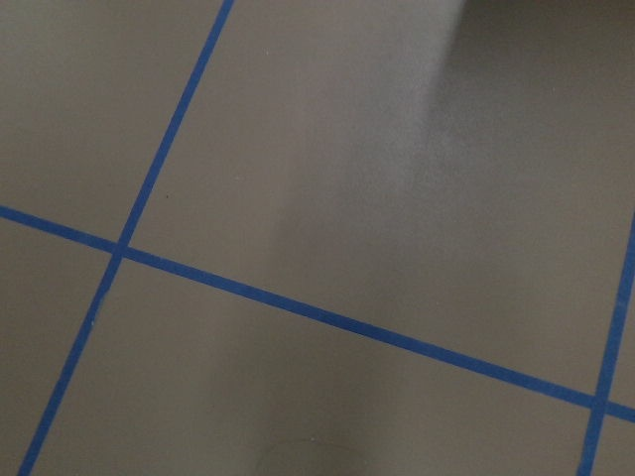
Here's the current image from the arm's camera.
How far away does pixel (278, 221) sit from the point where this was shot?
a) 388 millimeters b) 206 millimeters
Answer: a
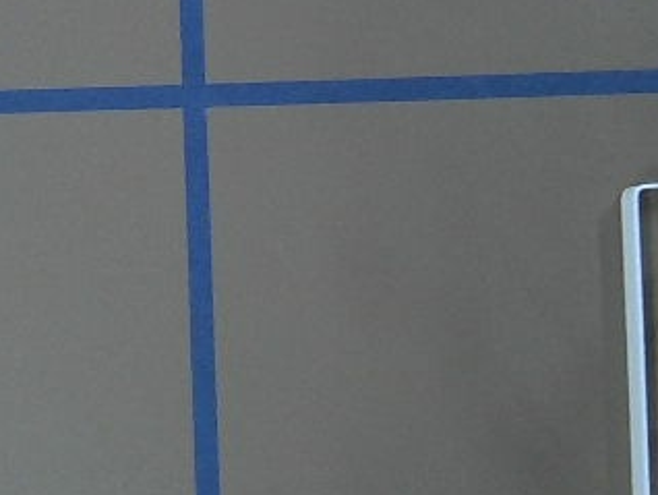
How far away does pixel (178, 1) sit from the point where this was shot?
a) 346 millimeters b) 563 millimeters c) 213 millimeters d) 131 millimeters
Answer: a
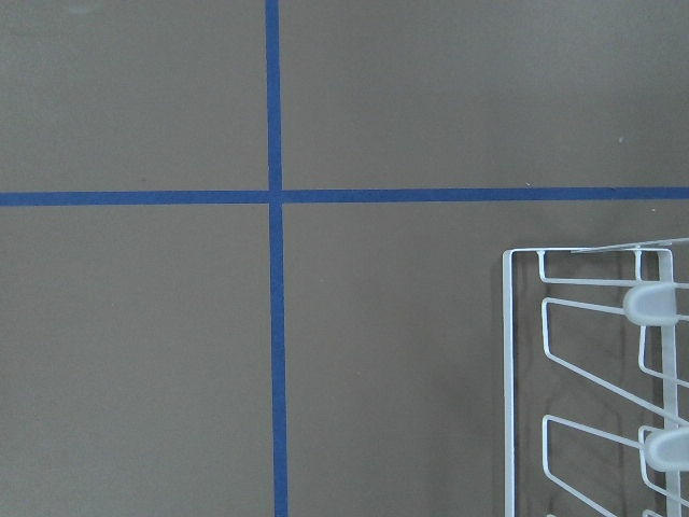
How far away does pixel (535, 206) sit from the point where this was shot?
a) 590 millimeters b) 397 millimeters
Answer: b
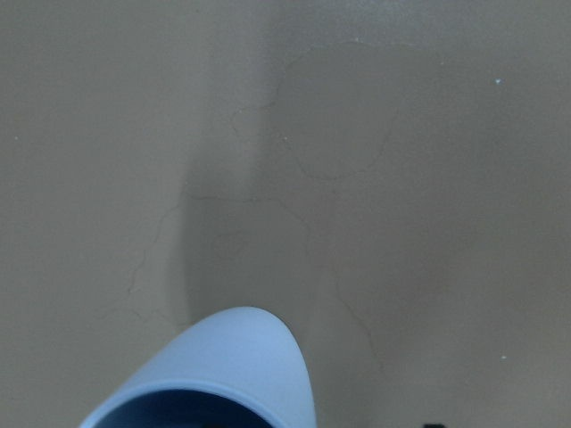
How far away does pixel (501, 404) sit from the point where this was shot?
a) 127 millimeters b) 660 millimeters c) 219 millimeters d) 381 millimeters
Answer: c
